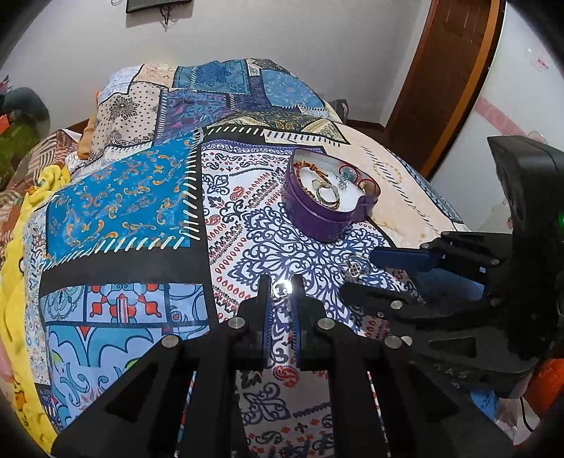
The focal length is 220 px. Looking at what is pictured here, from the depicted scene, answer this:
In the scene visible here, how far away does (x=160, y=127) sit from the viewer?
1.351 ft

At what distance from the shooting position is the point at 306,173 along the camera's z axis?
205 millimetres

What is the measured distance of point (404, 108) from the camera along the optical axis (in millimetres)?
1598

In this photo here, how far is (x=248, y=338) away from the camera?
0.073 meters

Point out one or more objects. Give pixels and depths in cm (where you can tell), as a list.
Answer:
- yellow blanket (14,253)
- purple heart-shaped box (325,218): 16.7 cm
- small silver ring (281,288)
- wooden door (447,81)

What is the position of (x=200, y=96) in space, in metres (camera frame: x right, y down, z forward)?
(-0.227, -0.360, 0.487)

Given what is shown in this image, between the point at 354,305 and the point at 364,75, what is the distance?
2008 mm

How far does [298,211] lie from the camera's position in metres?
0.178

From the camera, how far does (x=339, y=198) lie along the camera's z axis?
0.196 metres

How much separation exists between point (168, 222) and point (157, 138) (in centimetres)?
33.3

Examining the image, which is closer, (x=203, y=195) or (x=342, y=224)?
(x=342, y=224)

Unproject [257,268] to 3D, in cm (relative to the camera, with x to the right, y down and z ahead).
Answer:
(-1.9, 3.2, 16.1)

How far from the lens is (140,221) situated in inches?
6.36

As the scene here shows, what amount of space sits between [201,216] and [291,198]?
0.082 metres

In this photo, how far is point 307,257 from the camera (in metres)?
0.168

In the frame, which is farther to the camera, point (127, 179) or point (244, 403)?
point (127, 179)

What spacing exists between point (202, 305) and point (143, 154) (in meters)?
0.214
